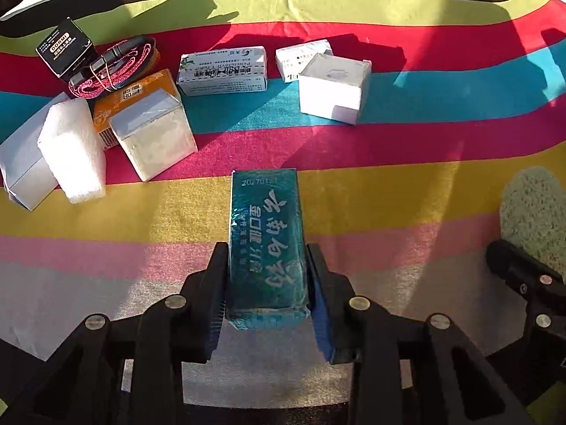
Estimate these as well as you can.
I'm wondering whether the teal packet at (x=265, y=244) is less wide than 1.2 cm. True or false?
False
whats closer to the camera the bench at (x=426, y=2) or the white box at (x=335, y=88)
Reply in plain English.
The white box, it seems.
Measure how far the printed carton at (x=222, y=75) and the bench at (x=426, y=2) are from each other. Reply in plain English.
It's about 25.0 cm.
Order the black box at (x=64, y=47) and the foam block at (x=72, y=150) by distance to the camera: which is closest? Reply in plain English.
The foam block sits closer.
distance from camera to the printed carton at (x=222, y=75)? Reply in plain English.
That's 20.7 cm.
